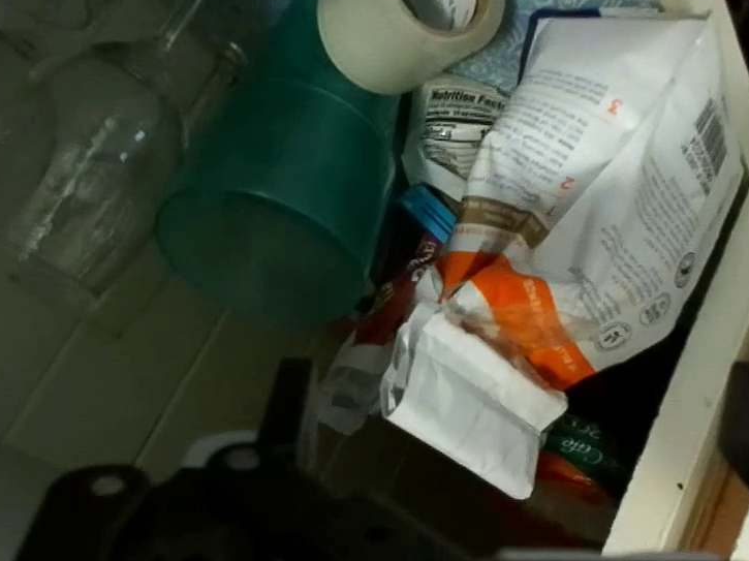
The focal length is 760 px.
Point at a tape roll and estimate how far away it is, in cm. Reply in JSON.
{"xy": [411, 28], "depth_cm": 27.6}
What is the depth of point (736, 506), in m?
0.283
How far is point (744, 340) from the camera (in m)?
0.302
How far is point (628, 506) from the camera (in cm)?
29.7
